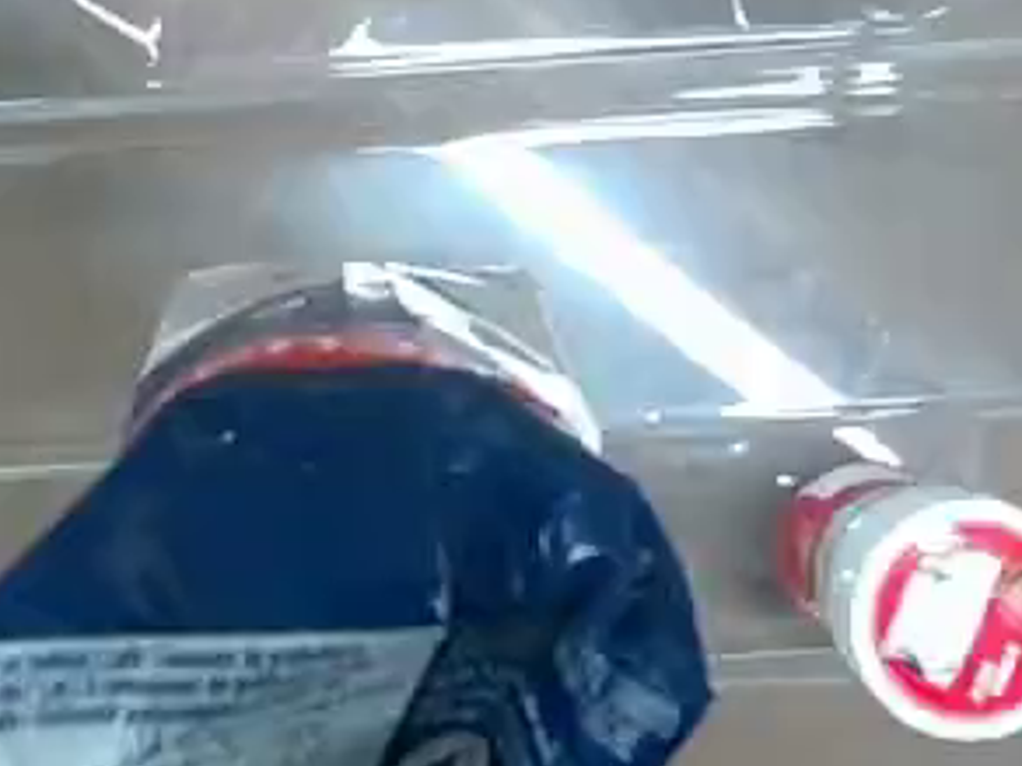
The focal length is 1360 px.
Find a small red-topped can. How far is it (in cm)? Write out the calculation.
Pixel: (950, 596)
Edge pixels: (898, 719), (964, 490)
Apparent size = √((964 - 898)² + (719 - 490)²) = 238 px
Physical size ≈ 5.4 cm
Depth = focal length × physical size / apparent size = 1360 × 5.4 / 238 = 30.9 cm
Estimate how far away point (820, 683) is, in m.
0.418
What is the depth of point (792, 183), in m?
0.325
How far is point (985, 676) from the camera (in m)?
0.304
